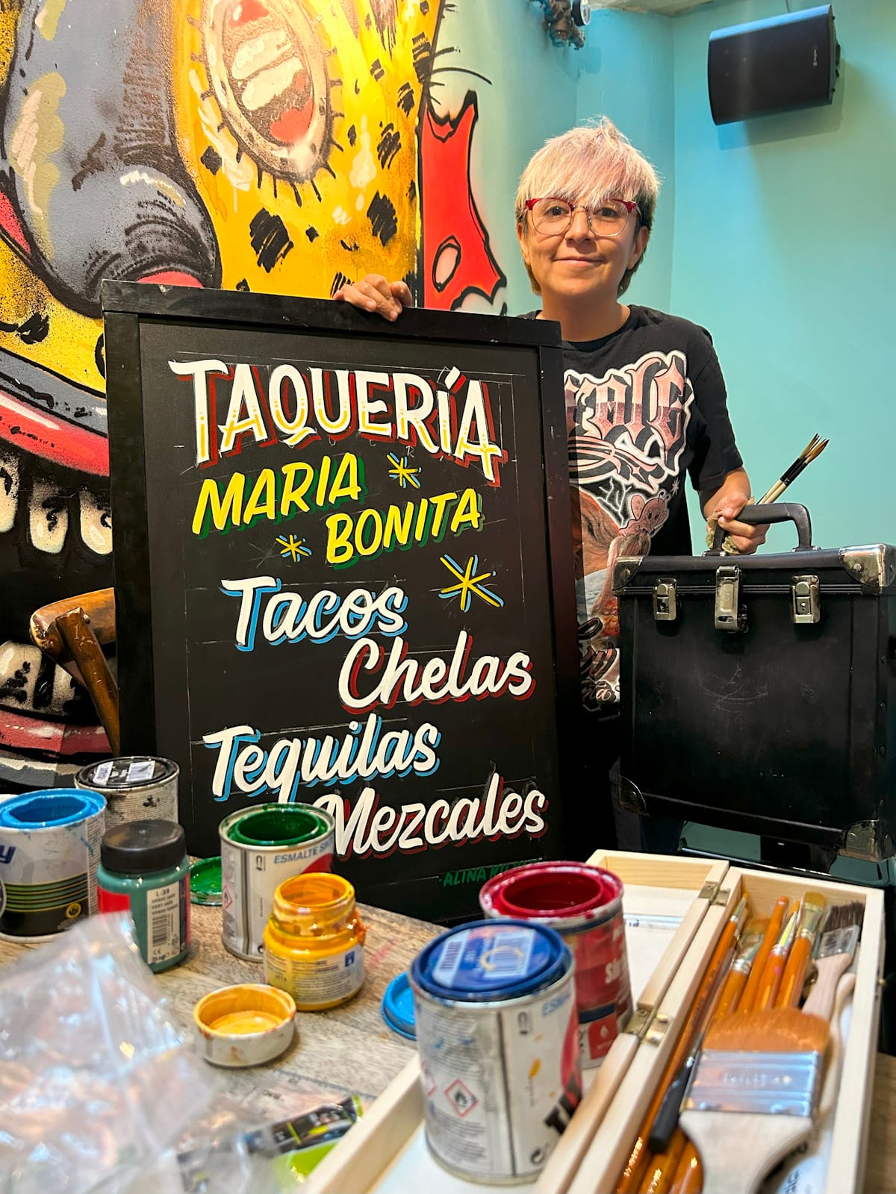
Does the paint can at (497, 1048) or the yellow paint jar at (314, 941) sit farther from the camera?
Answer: Probably the yellow paint jar.
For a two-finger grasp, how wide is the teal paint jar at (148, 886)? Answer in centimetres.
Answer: That'd be about 5.1 cm.
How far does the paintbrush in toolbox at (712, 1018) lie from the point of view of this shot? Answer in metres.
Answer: Approximately 0.593 m.
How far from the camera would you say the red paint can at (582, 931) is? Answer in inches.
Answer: That's 21.1 in.
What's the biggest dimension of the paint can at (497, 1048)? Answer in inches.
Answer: About 4.3 in.
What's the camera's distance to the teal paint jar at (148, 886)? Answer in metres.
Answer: Estimated at 0.631 m.
